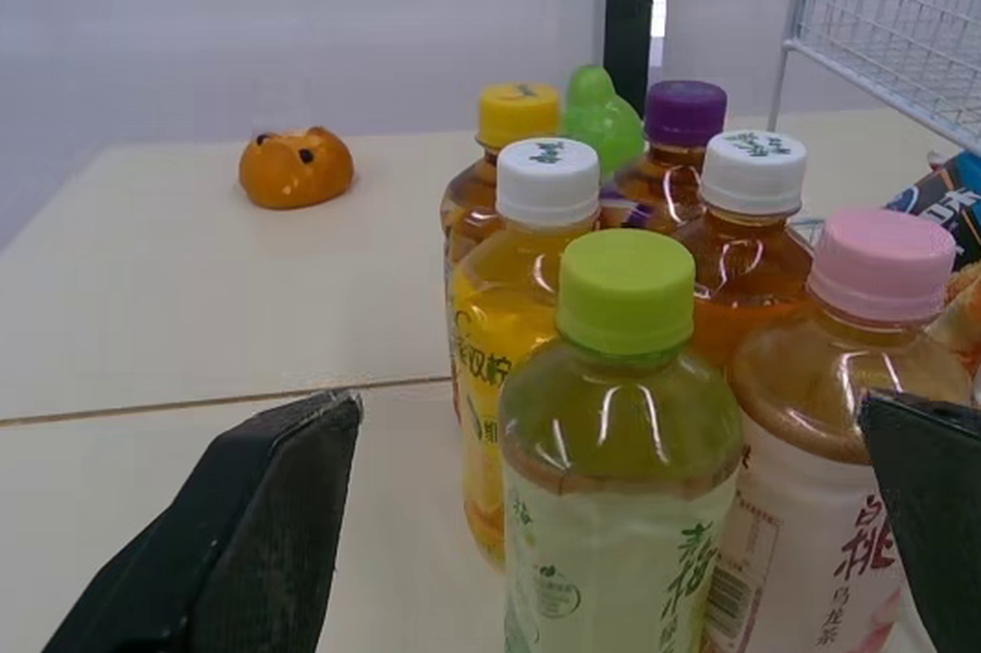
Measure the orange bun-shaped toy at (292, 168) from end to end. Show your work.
True span ≈ 8.3 cm
Edge pixels: (239, 175), (352, 162)
Apparent span = sqrt((352 - 239)^2 + (175 - 162)^2) = 114 px
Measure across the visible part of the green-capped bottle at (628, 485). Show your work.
True span ≈ 5.4 cm
Edge pixels: (505, 489), (733, 482)
Apparent span = sqrt((733 - 505)^2 + (489 - 482)^2) = 228 px
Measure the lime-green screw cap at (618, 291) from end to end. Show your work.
True span ≈ 2.8 cm
Edge pixels: (560, 287), (692, 298)
Apparent span = sqrt((692 - 560)^2 + (298 - 287)^2) = 132 px
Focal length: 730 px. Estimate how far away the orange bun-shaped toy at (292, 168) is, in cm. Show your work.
Depth = focal length * true span / apparent span = 730 * 8.3 / 114 = 53.1 cm
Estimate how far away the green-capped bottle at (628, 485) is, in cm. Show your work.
Depth = focal length * true span / apparent span = 730 * 5.4 / 228 = 17.3 cm
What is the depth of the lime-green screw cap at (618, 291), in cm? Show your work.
Depth = focal length * true span / apparent span = 730 * 2.8 / 132 = 15.5 cm
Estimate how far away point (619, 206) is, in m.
0.28
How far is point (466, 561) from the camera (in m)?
0.28
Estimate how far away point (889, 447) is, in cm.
9.4
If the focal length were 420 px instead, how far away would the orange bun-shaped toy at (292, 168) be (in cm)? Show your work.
Depth = focal length * true span / apparent span = 420 * 8.3 / 114 = 30.6 cm
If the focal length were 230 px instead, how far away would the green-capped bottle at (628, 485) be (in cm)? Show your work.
Depth = focal length * true span / apparent span = 230 * 5.4 / 228 = 5.4 cm
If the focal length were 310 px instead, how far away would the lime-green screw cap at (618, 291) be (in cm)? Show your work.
Depth = focal length * true span / apparent span = 310 * 2.8 / 132 = 6.6 cm
